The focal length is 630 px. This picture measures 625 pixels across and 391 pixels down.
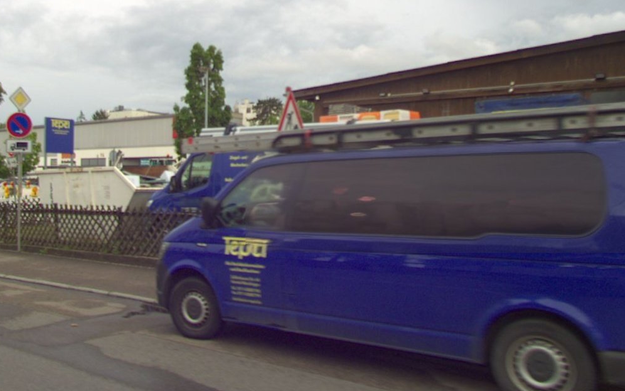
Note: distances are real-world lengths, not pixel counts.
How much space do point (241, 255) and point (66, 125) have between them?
13374 mm

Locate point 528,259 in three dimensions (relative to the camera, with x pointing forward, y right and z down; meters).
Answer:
(4.75, 1.50, 0.44)

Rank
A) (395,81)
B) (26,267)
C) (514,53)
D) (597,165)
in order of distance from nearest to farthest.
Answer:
1. (597,165)
2. (26,267)
3. (514,53)
4. (395,81)

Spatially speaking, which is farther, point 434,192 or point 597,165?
point 434,192

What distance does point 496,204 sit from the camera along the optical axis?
16.3ft

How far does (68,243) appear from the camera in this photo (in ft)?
43.5

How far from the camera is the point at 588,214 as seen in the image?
181 inches

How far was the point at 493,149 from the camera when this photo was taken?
503 centimetres

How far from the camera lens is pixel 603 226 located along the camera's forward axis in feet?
14.9

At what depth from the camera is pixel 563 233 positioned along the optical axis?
4.64 m

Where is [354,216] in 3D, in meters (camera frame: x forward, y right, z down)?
(5.52, 0.35, 0.17)

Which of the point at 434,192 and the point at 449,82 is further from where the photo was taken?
the point at 449,82

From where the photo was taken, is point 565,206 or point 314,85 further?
point 314,85

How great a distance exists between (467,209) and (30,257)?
10961mm

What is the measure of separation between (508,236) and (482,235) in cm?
19

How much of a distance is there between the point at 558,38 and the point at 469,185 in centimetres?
1799

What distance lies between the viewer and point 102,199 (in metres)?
13.8

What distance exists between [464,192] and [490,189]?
19 cm

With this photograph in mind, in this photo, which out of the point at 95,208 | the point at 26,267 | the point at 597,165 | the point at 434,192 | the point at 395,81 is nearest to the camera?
the point at 597,165

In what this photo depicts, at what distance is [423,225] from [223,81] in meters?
34.6

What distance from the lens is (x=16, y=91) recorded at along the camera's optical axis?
1365 cm

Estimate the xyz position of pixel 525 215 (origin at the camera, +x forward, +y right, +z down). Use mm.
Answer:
(4798, 1500, 135)

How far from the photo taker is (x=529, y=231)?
4.77 m
